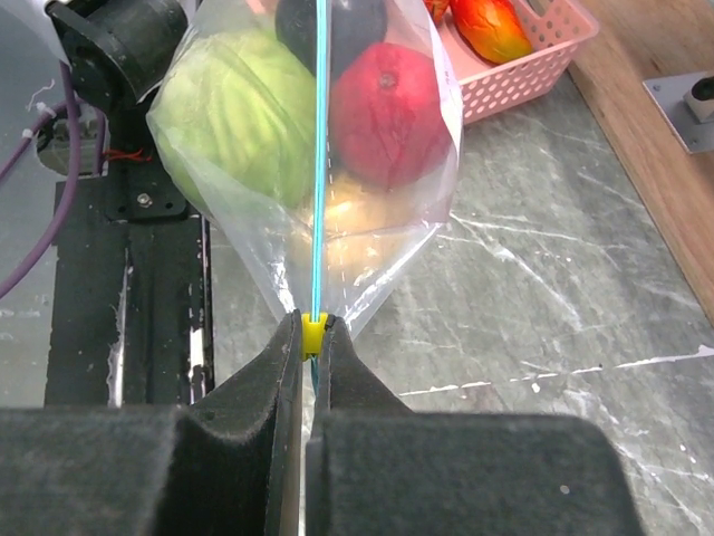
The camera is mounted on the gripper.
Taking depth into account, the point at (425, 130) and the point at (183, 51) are 13 cm apart.
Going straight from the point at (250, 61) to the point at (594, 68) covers 46 cm.
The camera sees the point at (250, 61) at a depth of 23 cm.
